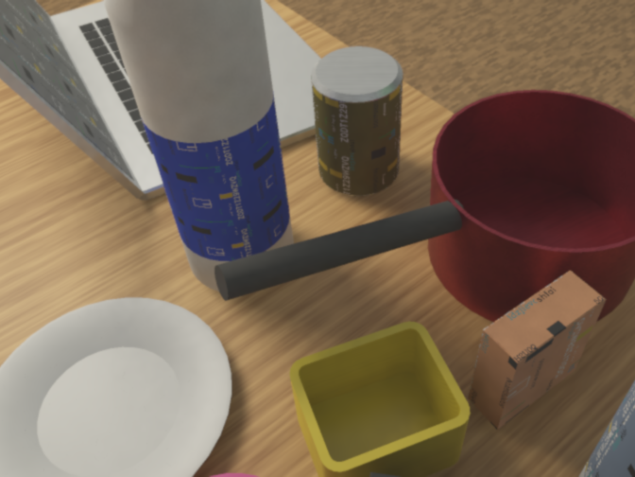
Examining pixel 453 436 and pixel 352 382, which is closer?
pixel 453 436

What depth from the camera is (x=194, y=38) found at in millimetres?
362

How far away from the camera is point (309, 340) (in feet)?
1.63

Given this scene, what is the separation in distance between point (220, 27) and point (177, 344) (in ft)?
0.77

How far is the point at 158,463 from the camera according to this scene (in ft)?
1.42

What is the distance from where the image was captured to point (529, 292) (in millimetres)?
455

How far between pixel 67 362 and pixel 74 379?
0.050ft

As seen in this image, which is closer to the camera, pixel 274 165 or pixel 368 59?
pixel 274 165

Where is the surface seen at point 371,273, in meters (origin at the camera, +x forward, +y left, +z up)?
(0.535, -0.044, -0.028)

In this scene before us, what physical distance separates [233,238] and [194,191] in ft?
0.17

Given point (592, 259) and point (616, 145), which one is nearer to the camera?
point (592, 259)

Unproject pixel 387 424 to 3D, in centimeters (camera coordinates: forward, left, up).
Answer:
(44.5, -4.7, -12.4)

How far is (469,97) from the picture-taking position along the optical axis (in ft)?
6.62

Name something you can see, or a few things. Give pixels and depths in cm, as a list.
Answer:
- can [357, 119]: 52.4 cm
- bin [380, 406]: 45.4 cm
- box [533, 347]: 38.1 cm
- pot [518, 191]: 57.9 cm

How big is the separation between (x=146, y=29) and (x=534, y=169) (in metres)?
0.36

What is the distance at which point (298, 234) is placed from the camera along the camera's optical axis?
0.57 m

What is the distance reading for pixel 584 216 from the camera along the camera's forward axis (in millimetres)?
556

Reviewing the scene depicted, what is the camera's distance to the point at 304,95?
677mm
